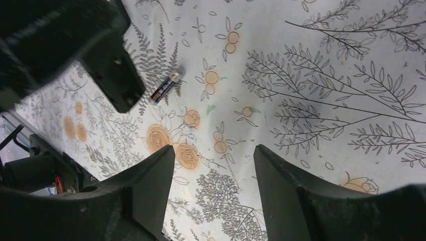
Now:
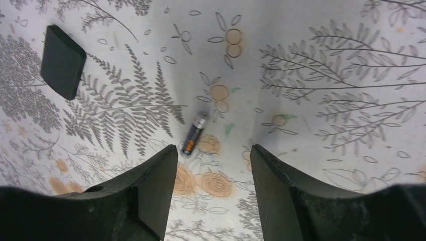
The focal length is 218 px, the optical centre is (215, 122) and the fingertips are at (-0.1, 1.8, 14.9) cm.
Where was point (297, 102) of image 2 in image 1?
[263, 100]
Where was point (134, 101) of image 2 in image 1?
[150, 68]
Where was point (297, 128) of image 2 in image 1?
[258, 122]
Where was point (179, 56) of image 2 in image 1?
[192, 42]
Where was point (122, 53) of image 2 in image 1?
[155, 29]
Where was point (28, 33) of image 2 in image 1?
out of view
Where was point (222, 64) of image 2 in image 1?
[220, 56]
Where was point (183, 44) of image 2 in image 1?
[198, 34]
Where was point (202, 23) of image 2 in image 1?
[215, 22]
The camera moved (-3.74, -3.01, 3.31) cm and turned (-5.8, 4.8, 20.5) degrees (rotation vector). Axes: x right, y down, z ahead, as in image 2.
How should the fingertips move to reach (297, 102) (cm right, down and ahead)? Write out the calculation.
In image 1: (263, 100)
Lens distortion: small
With the camera's turn undone = (263, 100) rotated by (5.8, -4.8, -20.5) degrees = (231, 66)
Shift in x = 231 - 297 = -66 px
Pixels from centre = 231 - 215 = 16 px
Depth = (focal length * move right - pixels from centre * move ahead) / shift = (218 * (-3.74) - 16 * 3.31) / (-66) = (-815.32 - 52.96) / (-66) = -868.28 / (-66) = 13.2 cm
Right of the camera = (x - centre x) * depth / focal length = (297 - 215) * 13.2 / 218 = 5.0 cm
Down from the camera = (y - centre y) * depth / focal length = (102 - 122) * 13.2 / 218 = -1.2 cm
From the fingertips = (right, down, depth) - fingertips = (5.0, -1.2, 13.2) - (-0.1, 1.8, 14.9) = (5.1, -3.0, -1.7) cm
Between the fingers? no
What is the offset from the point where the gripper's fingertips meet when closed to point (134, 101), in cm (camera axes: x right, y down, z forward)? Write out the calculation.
In image 1: (150, 68)
Lens distortion: small
With the camera's turn undone = (150, 68) rotated by (5.8, -4.8, -20.5) degrees = (108, 74)
Shift in y = 74 - 101 = -27 px
Pixels from centre = 74 - 122 = -48 px
Depth = (focal length * move down - pixels from centre * move ahead) / shift = (218 * (-3.01) - (-48) * 3.31) / (-27) = (-656.18 - (-158.88)) / (-27) = -497.3 / (-27) = 18.4 cm
Right of the camera = (x - centre x) * depth / focal length = (134 - 215) * 18.4 / 218 = -6.8 cm
Down from the camera = (y - centre y) * depth / focal length = (101 - 122) * 18.4 / 218 = -1.8 cm
From the fingertips = (right, down, depth) - fingertips = (-6.8, -1.8, 18.4) - (-0.1, 1.8, 14.9) = (-6.7, -3.6, 3.5) cm
Between the fingers? no
